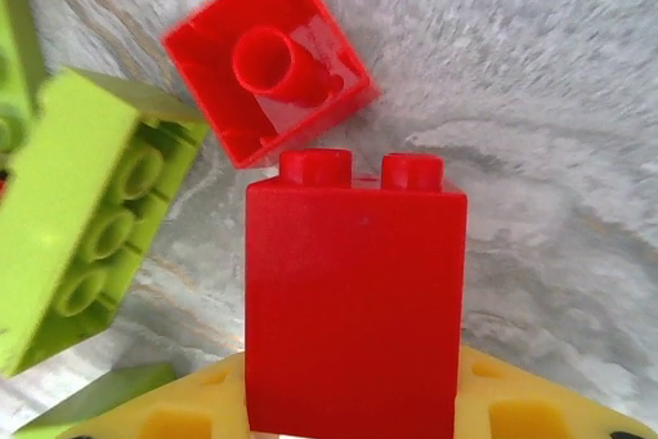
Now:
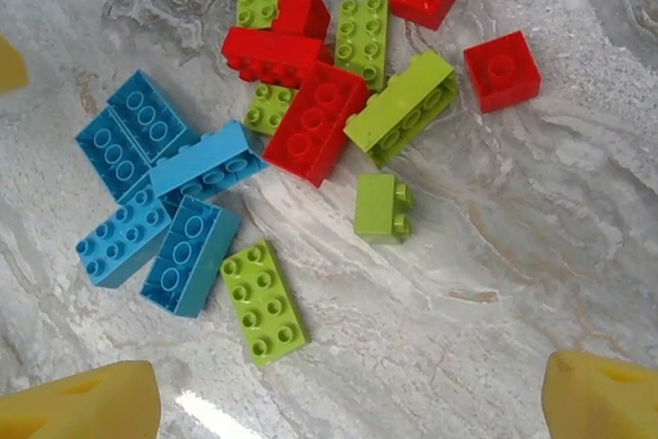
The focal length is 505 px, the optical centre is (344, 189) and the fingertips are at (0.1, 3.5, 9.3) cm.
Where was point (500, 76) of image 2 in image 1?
[265, 88]
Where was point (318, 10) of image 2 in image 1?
out of view
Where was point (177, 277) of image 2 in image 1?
out of view
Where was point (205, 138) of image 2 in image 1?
out of view
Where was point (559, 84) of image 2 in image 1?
[425, 43]
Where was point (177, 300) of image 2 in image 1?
out of view
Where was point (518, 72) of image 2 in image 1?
[307, 66]
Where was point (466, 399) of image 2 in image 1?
out of view
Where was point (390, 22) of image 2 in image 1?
out of view
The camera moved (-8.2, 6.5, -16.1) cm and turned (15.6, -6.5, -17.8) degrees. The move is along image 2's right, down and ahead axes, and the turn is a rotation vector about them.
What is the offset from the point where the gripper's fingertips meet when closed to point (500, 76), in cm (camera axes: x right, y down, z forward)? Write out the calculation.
Match in image 1: (265, 88)
Lens distortion: small
With the camera's turn undone = (265, 88) rotated by (-15.6, 6.5, 17.8) degrees = (336, 215)
Disparity in x = 336 − 500 = -164 px
Pixels from centre = 336 − 344 = -8 px
Depth = (focal length × move right − pixels from centre × move ahead) / disparity = (505 × (-8.2) − (-8) × (-16.1)) / (-164) = (-4141 − 128.8) / (-164) = -4269.8 / (-164) = 26.0 cm
Right of the camera = (x − centre x) × depth / focal length = (500 − 344) × 26.0 / 505 = 8.0 cm
Down from the camera = (y − centre y) × depth / focal length = (76 − 189) × 26.0 / 505 = -5.8 cm
From the fingertips = (right, down, depth) − fingertips = (8.0, -5.8, 26.0) − (0.1, 3.5, 9.3) = (7.9, -9.3, 16.7) cm
Between the fingers? no
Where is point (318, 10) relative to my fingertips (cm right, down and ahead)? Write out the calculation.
Match in image 1: out of view, so can't triangulate
Depth by eye ≈ 30.8 cm
Right of the camera = (x − centre x) × depth / focal length = (318 − 344) × 30.8 / 505 = -1.6 cm
Down from the camera = (y − centre y) × depth / focal length = (10 − 189) × 30.8 / 505 = -10.9 cm
From the fingertips = (right, down, depth) − fingertips = (-1.6, -10.9, 30.8) − (0.1, 3.5, 9.3) = (-1.7, -14.4, 21.5) cm
Between the fingers? no
